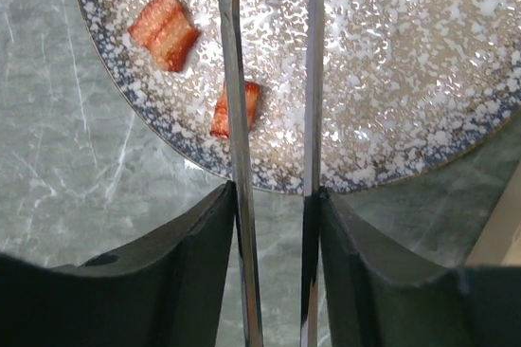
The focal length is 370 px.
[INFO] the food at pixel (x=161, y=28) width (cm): 3.4
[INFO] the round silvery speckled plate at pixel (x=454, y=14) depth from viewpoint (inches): 7.5
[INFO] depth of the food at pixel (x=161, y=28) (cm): 21.2
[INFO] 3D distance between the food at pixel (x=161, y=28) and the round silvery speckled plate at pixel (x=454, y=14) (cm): 16.0
